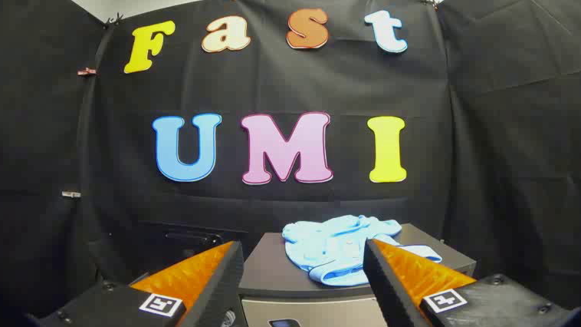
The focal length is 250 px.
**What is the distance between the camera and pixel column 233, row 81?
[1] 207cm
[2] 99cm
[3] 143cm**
2

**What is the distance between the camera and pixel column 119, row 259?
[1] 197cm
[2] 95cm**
2

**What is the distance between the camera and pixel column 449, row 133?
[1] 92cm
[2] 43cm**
1

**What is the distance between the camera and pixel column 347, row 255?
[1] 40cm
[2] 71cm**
1

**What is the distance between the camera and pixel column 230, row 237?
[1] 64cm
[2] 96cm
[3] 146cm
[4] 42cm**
1

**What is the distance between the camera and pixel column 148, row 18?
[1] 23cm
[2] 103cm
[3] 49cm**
2

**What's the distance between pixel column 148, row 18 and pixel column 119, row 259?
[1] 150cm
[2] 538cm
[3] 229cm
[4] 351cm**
1

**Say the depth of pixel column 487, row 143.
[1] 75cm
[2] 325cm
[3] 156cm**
1

